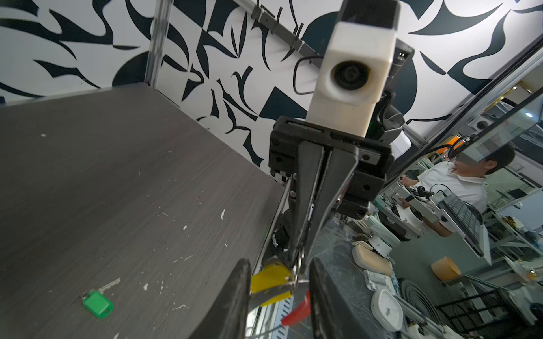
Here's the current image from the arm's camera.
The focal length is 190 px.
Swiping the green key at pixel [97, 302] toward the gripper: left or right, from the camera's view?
right
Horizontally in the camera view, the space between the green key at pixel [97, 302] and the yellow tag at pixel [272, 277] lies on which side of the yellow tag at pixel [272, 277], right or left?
left
